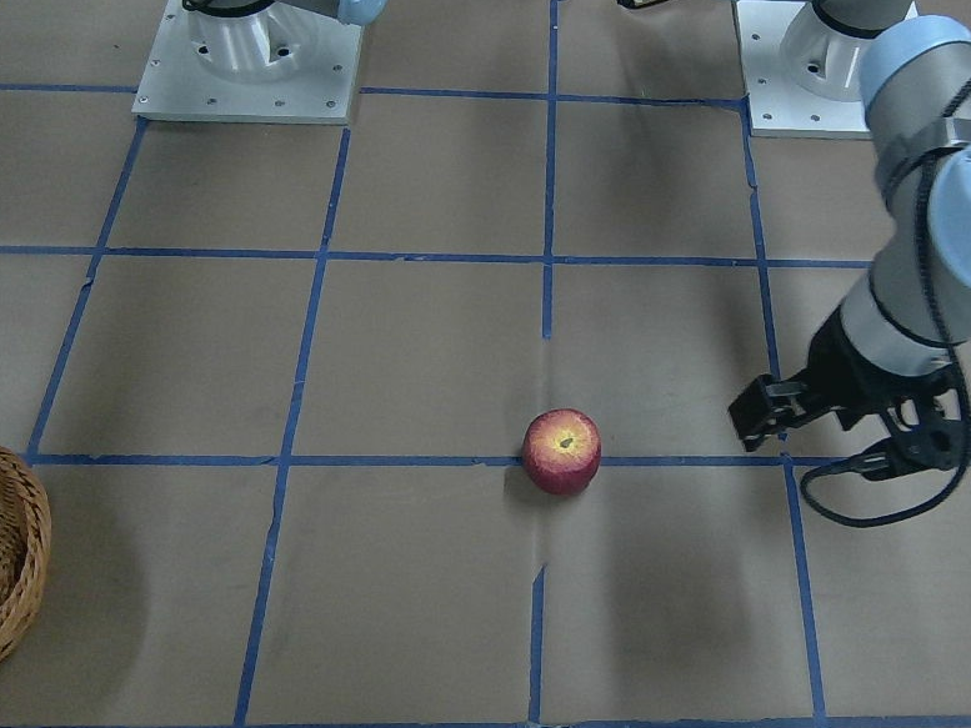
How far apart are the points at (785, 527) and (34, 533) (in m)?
0.660
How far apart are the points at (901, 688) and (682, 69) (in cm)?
75.7
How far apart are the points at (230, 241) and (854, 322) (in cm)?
71.1
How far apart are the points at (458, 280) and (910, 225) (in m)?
0.570
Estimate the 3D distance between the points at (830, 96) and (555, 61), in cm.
35.1
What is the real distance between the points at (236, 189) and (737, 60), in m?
0.639
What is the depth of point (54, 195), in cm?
98.7
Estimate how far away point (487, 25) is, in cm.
115.2
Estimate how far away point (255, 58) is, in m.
1.045
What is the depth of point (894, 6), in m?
0.994
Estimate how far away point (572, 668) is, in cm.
75.9
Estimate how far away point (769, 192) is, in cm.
103.3
